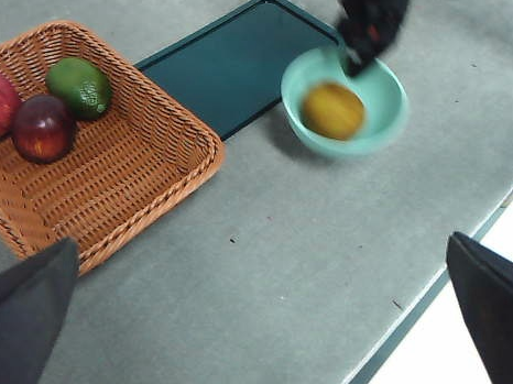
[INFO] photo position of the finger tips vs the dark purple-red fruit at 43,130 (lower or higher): Lower.
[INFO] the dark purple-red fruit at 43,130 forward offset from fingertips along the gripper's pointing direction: 34.8cm.
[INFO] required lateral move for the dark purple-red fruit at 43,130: Left.
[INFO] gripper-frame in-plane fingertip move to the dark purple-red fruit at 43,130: 21.5cm to the left and 10.0cm down.
